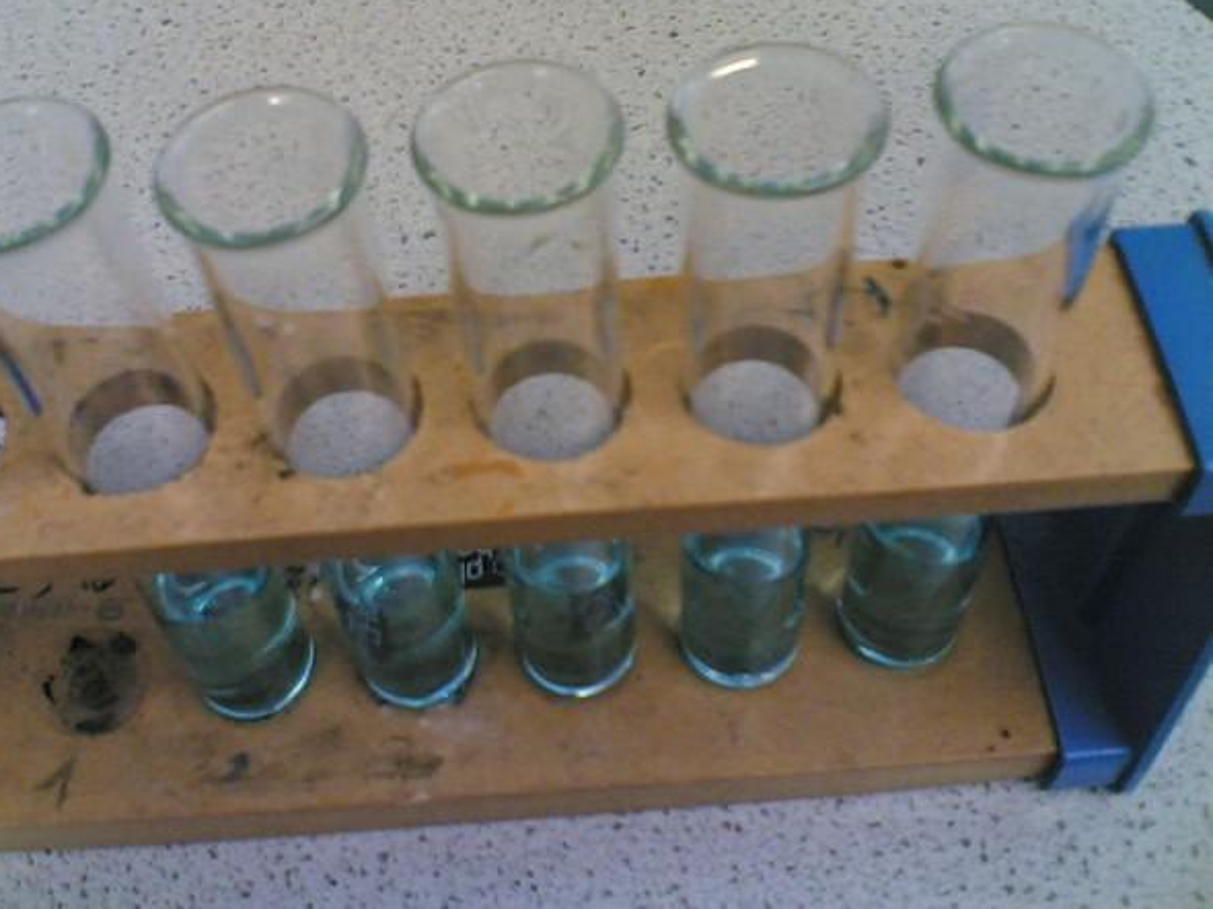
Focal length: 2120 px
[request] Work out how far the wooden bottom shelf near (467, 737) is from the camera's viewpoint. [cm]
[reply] 36.7cm
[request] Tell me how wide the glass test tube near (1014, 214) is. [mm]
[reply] 25mm
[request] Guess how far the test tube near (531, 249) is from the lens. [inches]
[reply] 12.3in
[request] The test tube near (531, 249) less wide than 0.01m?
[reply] nope
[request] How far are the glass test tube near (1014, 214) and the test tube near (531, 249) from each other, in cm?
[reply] 7.4cm
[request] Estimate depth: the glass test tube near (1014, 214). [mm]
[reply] 321mm
